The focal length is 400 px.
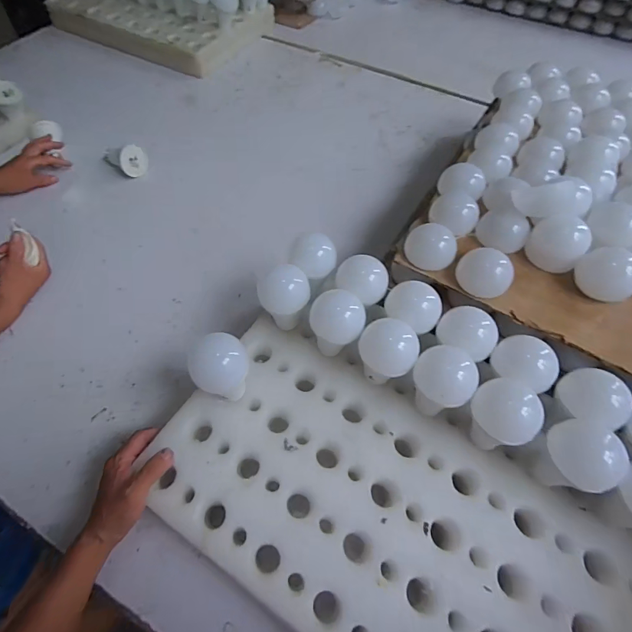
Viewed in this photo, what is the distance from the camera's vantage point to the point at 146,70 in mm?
1040

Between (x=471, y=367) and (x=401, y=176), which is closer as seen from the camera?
(x=471, y=367)

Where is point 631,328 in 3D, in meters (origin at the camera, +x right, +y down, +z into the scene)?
(0.376, 0.014, 0.515)

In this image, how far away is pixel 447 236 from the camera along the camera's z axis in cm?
53.9

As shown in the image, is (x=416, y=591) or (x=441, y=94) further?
(x=441, y=94)

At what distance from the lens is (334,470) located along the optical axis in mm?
470

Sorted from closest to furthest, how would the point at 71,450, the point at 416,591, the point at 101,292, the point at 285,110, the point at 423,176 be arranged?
1. the point at 416,591
2. the point at 71,450
3. the point at 101,292
4. the point at 423,176
5. the point at 285,110

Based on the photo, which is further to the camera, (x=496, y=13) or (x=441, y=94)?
(x=496, y=13)

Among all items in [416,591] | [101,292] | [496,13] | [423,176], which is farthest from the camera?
[496,13]

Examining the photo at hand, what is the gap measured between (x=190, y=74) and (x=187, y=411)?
3.045 feet

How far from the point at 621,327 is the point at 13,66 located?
1477 mm

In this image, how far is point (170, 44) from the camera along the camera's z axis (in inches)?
37.81

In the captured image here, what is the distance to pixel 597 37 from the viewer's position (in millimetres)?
1245

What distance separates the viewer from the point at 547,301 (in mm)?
528

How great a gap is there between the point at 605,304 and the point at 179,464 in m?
0.544

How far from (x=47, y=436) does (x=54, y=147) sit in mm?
591

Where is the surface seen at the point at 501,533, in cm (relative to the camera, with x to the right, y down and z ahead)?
(19.2, 22.7, 44.9)

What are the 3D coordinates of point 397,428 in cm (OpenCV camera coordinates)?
(9.6, 13.4, 49.8)

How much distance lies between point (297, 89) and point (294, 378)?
0.825 meters

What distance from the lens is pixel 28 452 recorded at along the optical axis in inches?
19.76

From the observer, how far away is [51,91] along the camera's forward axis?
1.020 meters

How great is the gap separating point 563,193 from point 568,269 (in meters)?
0.095

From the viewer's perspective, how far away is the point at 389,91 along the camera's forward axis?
1.012 m
